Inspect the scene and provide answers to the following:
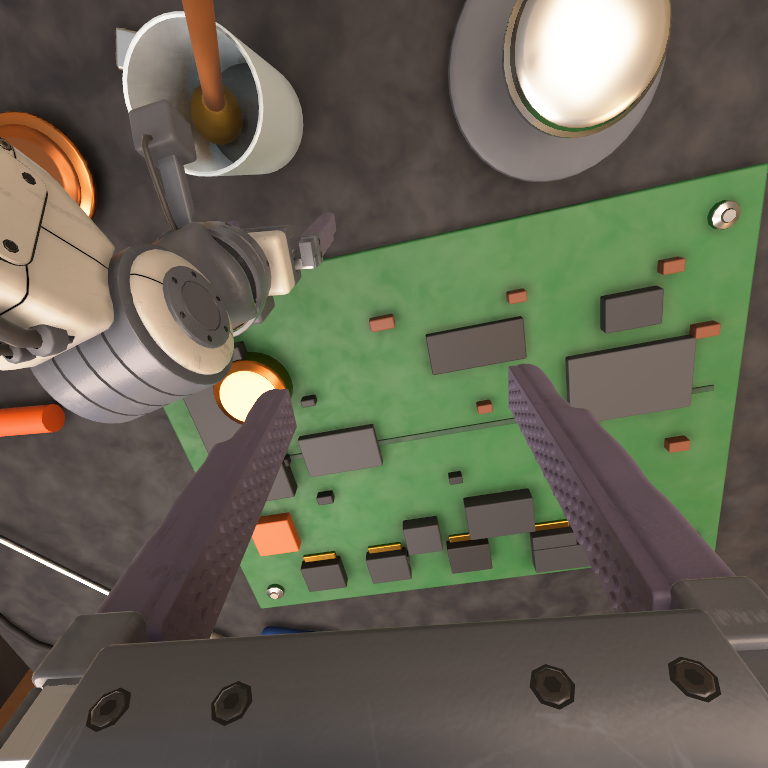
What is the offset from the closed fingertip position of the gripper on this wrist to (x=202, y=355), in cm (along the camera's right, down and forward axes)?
(-8.2, -1.7, 2.0)

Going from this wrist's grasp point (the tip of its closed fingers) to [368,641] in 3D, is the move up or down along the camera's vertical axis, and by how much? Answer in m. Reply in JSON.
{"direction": "down", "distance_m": 0.028}

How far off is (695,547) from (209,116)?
1.419 ft

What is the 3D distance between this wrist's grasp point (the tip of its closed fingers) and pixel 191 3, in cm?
23.2

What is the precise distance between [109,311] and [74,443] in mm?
564

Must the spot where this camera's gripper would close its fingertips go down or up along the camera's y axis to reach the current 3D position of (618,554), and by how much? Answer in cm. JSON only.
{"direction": "down", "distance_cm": 2.6}

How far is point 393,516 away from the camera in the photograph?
0.64m

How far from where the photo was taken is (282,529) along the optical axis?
2.064 ft

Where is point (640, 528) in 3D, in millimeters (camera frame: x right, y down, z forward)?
(47, 27, 82)

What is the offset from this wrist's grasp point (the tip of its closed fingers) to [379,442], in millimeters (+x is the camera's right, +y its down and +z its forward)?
(-11, 71, 410)

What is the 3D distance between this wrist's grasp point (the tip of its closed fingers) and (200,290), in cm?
10.2

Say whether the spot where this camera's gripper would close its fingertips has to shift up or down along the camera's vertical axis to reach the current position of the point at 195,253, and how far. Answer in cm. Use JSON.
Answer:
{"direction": "up", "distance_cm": 7.0}

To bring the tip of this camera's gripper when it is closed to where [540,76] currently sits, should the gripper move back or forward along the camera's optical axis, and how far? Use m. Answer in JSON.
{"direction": "forward", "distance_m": 0.158}

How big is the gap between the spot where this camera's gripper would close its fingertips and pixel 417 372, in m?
0.37

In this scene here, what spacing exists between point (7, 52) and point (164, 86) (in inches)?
8.25

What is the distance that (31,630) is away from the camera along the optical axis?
2.583 ft

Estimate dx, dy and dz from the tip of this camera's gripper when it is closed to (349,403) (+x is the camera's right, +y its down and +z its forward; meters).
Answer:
(-0.049, 0.019, 0.390)

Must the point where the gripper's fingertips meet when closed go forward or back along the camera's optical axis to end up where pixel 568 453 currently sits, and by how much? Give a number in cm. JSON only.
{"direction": "back", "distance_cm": 6.0}

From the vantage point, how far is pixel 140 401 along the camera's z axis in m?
0.19

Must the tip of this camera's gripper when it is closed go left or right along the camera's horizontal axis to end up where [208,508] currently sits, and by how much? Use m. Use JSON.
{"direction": "left", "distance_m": 0.047}
